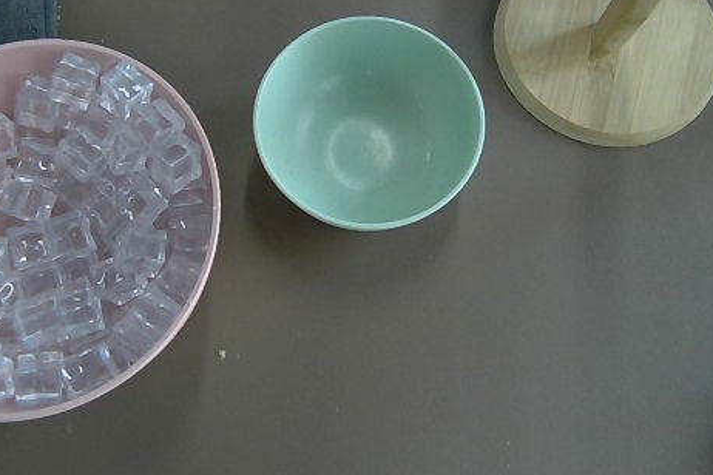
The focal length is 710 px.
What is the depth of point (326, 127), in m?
0.460
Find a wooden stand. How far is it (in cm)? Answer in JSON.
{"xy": [608, 48], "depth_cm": 46.9}
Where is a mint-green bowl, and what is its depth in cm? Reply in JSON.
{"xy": [368, 110], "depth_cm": 46.2}
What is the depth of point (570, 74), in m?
0.471
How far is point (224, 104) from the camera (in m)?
0.484
